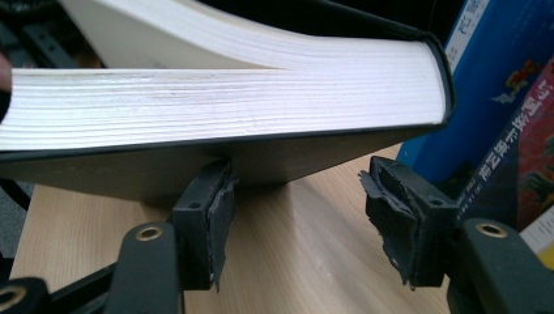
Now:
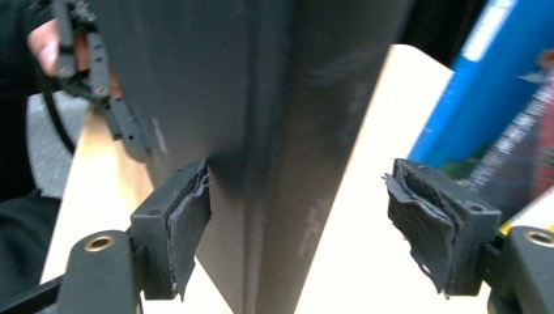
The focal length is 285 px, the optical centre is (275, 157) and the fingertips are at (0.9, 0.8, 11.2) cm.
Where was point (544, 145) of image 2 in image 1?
[524, 172]
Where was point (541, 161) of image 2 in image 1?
[523, 187]
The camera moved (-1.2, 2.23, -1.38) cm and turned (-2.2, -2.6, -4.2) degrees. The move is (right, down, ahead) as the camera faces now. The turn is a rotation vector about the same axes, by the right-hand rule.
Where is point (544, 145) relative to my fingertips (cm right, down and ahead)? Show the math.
Match in image 1: (524, 172)
Lens distortion: small
Corrected for the turn = (524, 172) rotated by (2.2, 2.6, 4.2) degrees = (546, 181)
Shift in y = 181 - 145 = 36 px
Pixels from centre = 181 - 157 = 24 px
Depth = (focal length * move down - pixels from centre * move ahead) / shift = (285 * 2.23 - 24 * (-1.38)) / 36 = (635.55 - (-33.12)) / 36 = 668.67 / 36 = 18.6 cm
Right of the camera = (x - centre x) * depth / focal length = (544 - 275) * 18.6 / 285 = 17.6 cm
Down from the camera = (y - centre y) * depth / focal length = (145 - 157) * 18.6 / 285 = -0.8 cm
Offset = (right, down, depth) - fingertips = (17.6, -0.8, 18.6) - (0.9, 0.8, 11.2) = (16.7, -1.6, 7.4) cm
If I closed now, would that point be between the fingertips? no
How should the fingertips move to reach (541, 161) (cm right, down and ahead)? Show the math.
Match in image 1: (523, 187)
Lens distortion: small
Corrected for the turn = (523, 187) rotated by (2.2, 2.6, 4.2) degrees = (543, 196)
Shift in y = 196 - 161 = 35 px
Pixels from centre = 196 - 157 = 39 px
Depth = (focal length * move down - pixels from centre * move ahead) / shift = (285 * 2.23 - 39 * (-1.38)) / 35 = (635.55 - (-53.82)) / 35 = 689.37 / 35 = 19.7 cm
Right of the camera: about 18.6 cm
Down from the camera: about 0.3 cm
Offset = (right, down, depth) - fingertips = (18.6, 0.3, 19.7) - (0.9, 0.8, 11.2) = (17.7, -0.5, 8.5) cm
If I closed now, would that point be between the fingertips? no
